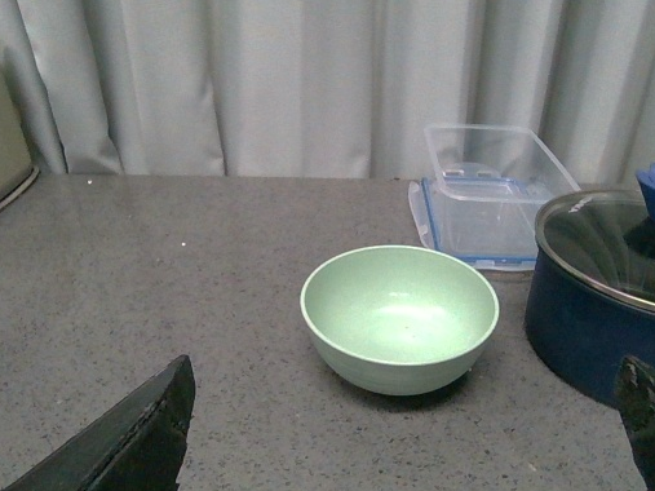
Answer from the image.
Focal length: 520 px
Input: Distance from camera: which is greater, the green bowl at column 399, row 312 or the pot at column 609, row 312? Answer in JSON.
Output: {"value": "green bowl"}
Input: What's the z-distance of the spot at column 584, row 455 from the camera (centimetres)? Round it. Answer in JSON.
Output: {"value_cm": 31}
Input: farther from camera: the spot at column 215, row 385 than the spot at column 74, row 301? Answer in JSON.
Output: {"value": false}
